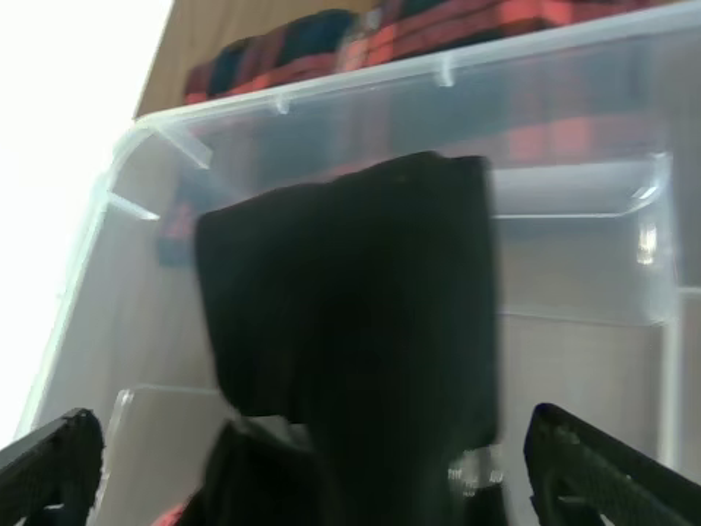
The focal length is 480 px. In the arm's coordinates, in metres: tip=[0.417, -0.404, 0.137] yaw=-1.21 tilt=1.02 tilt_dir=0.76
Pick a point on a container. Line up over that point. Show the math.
Container: at (609, 107)
Going straight down, the gripper lands at: (377, 445)
Offset right in the picture ≈ 0.070 m
Offset up in the picture ≈ 0.069 m
Picture right, in the arm's axes = (cos(yaw), sin(yaw)) = (cos(-1.21), sin(-1.21)) = (0.353, -0.936)
Picture up, in the arm's axes = (-sin(yaw), cos(yaw)) = (0.936, 0.353)
Move = offset right × picture right + offset up × picture up = 0.070 × (0.353, -0.936) + 0.069 × (0.936, 0.353) = (0.089, -0.041) m
New position = tip + move = (0.417, -0.404) + (0.089, -0.041) = (0.506, -0.445) m
Distance to move = √(0.089² + (-0.041)²) = 0.098 m
Lined up before moving (within 0.02 m)? 0.098 ≥ 0.02, so no
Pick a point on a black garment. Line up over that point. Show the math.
Black garment: at (346, 263)
Going straight down, the gripper lands at: (377, 445)
Offset right in the picture ≈ -0.001 m
Offset up in the picture ≈ 0.048 m
Picture right, in the arm's axes = (cos(yaw), sin(yaw)) = (cos(-1.21), sin(-1.21)) = (0.353, -0.936)
Picture up, in the arm's axes = (-sin(yaw), cos(yaw)) = (0.936, 0.353)
Move = offset right × picture right + offset up × picture up = -0.001 × (0.353, -0.936) + 0.048 × (0.936, 0.353) = (0.045, 0.018) m
New position = tip + move = (0.417, -0.404) + (0.045, 0.018) = (0.462, -0.386) m
Distance to move = √(0.045² + 0.018²) = 0.048 m
Lined up before moving (within 0.02 m)? 0.048 ≥ 0.02, so no
